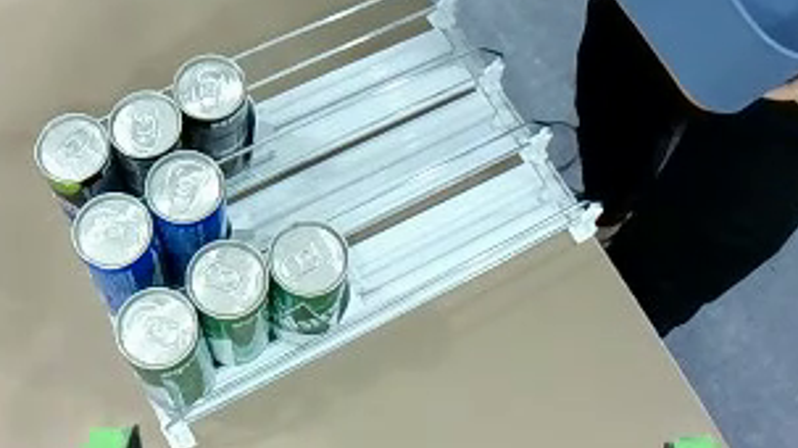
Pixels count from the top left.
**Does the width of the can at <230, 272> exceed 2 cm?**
yes

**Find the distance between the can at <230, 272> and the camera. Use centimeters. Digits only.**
58.2

